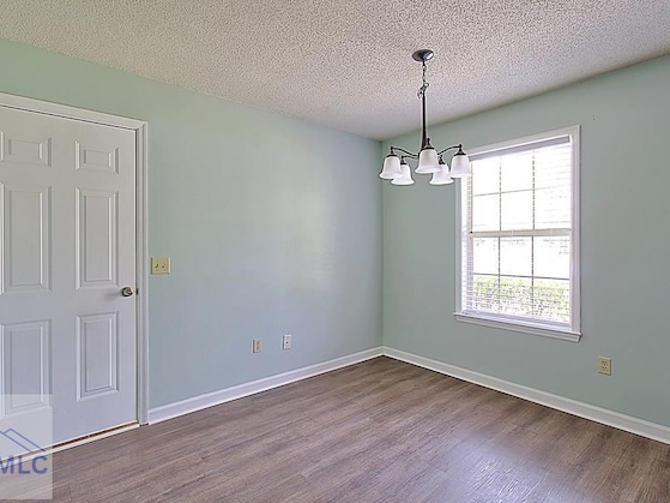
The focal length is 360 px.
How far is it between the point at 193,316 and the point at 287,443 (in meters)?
1.16

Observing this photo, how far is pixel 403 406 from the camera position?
114 inches

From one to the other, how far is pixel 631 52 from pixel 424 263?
2219 millimetres

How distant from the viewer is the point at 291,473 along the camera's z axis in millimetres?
2038

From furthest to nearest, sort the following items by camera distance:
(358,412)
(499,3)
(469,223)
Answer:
(469,223) → (358,412) → (499,3)

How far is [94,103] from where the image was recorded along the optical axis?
2328mm

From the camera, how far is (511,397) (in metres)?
3.06

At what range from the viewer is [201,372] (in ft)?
9.25

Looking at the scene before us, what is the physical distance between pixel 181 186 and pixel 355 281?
2053mm

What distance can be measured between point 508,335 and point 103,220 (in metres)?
3.27

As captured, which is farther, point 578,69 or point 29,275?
point 578,69

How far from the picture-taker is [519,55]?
7.63 feet

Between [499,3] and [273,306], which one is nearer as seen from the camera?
[499,3]

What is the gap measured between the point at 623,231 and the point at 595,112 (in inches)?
34.6

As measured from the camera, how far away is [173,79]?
258 cm

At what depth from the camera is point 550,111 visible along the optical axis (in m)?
2.88

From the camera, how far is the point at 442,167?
2.12 meters

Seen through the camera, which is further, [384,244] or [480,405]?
[384,244]

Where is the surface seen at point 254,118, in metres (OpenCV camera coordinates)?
(-0.70, -1.15, 3.11)

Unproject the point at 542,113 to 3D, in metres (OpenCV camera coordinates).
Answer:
(1.65, -1.10, 2.93)

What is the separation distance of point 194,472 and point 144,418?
0.75 meters

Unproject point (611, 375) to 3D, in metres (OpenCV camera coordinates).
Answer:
(1.96, 0.88, 2.62)

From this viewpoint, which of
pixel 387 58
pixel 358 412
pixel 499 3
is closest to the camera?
pixel 499 3
